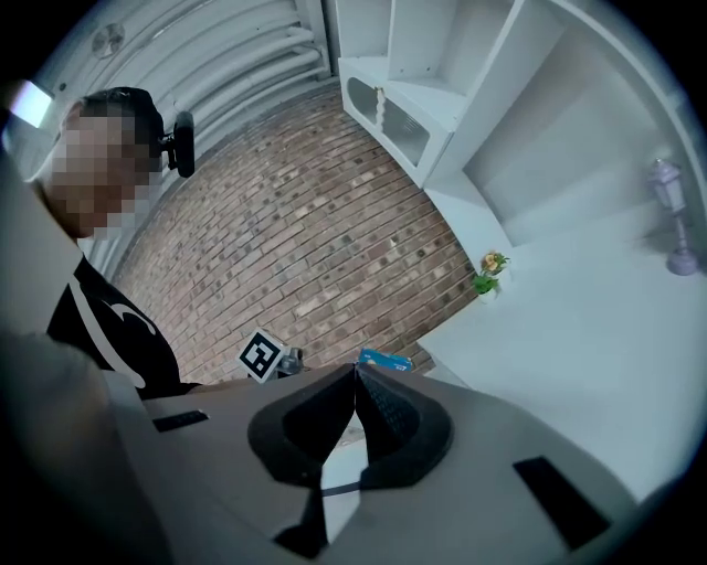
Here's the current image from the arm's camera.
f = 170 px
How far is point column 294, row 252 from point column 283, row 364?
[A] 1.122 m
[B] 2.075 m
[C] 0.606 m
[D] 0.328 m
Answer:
C
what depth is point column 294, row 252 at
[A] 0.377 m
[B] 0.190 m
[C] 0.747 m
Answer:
C
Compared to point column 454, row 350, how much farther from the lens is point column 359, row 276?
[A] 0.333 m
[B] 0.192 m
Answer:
A
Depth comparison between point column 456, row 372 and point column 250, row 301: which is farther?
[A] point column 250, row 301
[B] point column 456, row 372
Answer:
A
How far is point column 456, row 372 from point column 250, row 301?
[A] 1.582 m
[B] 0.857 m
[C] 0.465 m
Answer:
B
